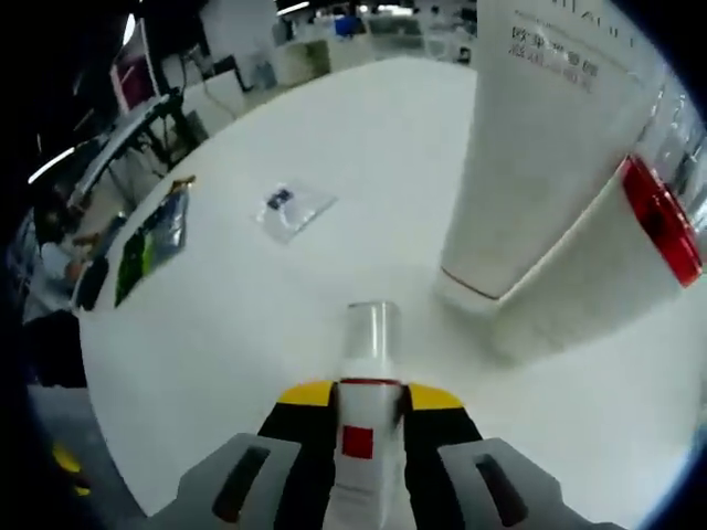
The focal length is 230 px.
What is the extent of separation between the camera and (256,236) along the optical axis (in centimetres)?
18.1

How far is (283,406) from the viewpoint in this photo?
0.252 ft

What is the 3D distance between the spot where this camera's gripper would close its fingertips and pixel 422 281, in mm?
64

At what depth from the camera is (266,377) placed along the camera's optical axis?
129 mm

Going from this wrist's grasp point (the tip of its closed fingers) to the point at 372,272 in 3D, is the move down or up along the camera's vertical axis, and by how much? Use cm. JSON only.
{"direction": "up", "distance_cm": 5.9}

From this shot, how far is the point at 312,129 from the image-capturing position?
261mm

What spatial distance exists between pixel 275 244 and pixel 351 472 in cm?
16.3

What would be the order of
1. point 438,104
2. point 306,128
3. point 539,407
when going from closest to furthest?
point 539,407, point 306,128, point 438,104

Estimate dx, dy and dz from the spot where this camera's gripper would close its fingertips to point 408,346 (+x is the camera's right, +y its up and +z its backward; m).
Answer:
(0.013, 0.014, -0.007)

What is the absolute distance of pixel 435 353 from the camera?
13.1 centimetres

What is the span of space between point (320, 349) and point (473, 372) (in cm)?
9.4

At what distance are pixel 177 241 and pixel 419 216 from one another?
0.25 metres

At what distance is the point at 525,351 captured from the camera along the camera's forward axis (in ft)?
0.41

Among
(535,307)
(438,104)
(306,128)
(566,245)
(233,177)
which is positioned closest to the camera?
(535,307)

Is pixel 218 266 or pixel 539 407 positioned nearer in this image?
pixel 539 407

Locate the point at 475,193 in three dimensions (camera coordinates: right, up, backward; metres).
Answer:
(0.038, 0.029, -0.073)

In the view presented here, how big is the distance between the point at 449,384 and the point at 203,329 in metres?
0.18

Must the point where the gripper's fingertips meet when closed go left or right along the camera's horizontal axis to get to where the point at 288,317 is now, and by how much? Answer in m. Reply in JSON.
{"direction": "left", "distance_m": 0.063}

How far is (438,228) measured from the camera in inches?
6.79

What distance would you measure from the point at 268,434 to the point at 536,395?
15.5 cm

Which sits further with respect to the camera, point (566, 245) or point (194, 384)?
point (566, 245)

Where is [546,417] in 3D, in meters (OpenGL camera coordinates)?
(0.120, -0.095, -0.102)

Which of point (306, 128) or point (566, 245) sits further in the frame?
point (306, 128)

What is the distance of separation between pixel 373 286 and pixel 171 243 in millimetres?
224

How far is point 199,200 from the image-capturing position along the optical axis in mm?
217

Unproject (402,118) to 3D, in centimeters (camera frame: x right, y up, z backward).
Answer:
(4.7, 21.3, -26.1)

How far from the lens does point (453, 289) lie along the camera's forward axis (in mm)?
128
